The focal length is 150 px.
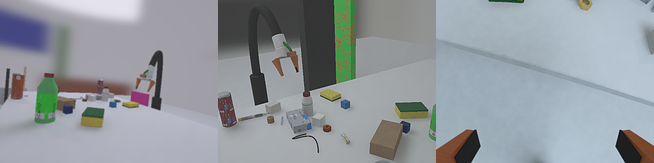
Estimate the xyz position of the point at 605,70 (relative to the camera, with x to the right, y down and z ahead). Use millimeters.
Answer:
(84, -16, 197)

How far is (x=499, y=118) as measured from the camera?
826 millimetres

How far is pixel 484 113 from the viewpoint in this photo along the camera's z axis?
827 millimetres

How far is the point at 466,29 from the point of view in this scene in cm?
20.0

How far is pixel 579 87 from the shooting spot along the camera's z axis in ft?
2.893

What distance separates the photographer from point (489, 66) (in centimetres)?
88.1

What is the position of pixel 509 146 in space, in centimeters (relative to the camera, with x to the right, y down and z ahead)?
(-20.4, 37.4, 79.7)

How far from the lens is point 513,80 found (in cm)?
87.2

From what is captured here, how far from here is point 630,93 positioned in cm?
19.3

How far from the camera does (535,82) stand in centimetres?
87.6

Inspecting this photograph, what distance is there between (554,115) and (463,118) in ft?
1.831

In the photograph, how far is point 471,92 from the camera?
2.774 feet

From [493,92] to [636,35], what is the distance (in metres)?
0.797

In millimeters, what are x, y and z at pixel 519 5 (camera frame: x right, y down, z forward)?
(-41, -118, 212)
